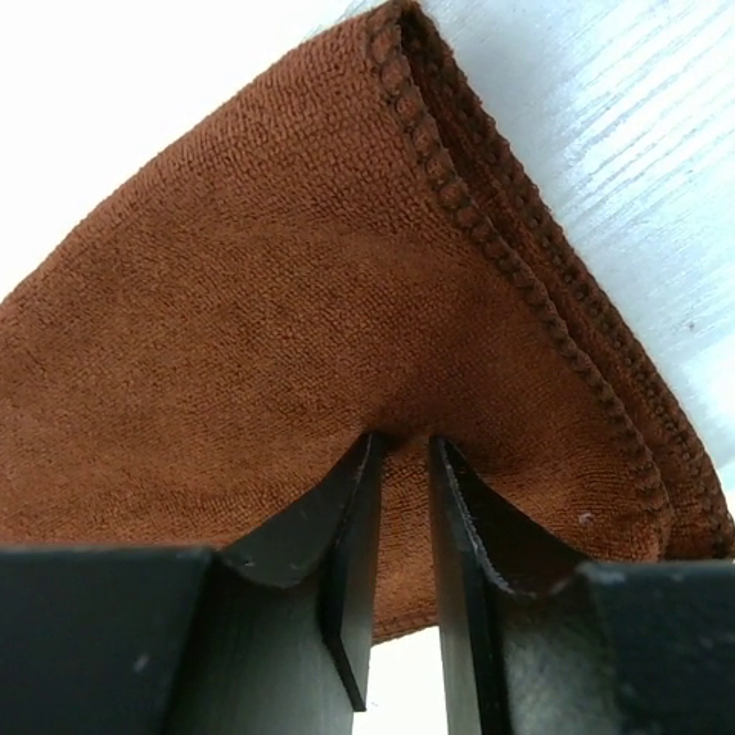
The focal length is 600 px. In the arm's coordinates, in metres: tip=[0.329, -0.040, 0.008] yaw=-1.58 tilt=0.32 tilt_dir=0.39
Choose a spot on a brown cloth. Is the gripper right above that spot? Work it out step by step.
Brown cloth: pixel (259, 307)
Going straight down, the gripper lands at: (403, 449)
Error right in the image ≈ -0.030 m
Error up in the image ≈ 0.040 m
Image right, in the arm's axes = (cos(yaw), sin(yaw)) = (cos(-1.58), sin(-1.58)) = (-0.009, -1.000)
Image up, in the arm's axes = (-sin(yaw), cos(yaw)) = (1.000, -0.009)
Move = error right * image right + error up * image up = -0.030 * (-0.009, -1.000) + 0.040 * (1.000, -0.009) = (0.040, 0.030) m
Target = tip + move = (0.329, -0.040) + (0.040, 0.030) = (0.369, -0.010) m
Distance to move = sqrt(0.040^2 + 0.030^2) = 0.050 m
Lined up (within 0.02 m)? 0.050 >= 0.02, so no
